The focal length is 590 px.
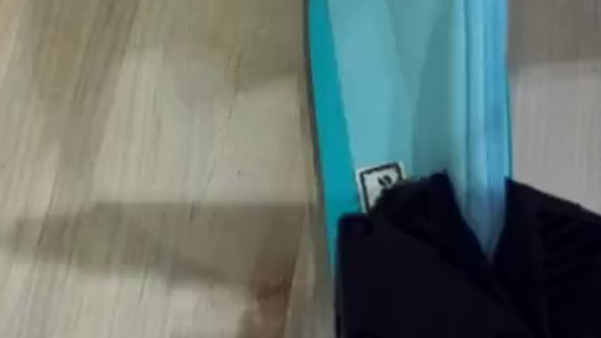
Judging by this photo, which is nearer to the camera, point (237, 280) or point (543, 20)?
point (237, 280)

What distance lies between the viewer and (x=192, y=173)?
0.257 metres

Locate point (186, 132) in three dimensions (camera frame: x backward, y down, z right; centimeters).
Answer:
(-26.0, -1.6, -5.0)

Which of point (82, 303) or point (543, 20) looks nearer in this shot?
point (82, 303)

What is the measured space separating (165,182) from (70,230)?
4.3 centimetres

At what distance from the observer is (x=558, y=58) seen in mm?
284

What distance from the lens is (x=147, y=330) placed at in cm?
24.5

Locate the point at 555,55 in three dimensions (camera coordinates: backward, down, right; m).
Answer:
(-0.285, -0.057, 0.127)

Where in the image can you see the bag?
(411, 13)

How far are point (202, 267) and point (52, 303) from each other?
6.0 cm

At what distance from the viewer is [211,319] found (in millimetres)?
248

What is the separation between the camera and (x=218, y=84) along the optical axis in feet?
0.868

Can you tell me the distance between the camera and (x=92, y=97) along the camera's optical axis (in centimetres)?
25.8

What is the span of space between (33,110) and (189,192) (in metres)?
0.075

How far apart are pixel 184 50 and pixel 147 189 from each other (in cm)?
6.4

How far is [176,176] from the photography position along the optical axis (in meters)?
0.256

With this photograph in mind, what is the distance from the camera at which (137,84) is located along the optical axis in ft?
0.856

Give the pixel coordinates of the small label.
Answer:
(379,187)
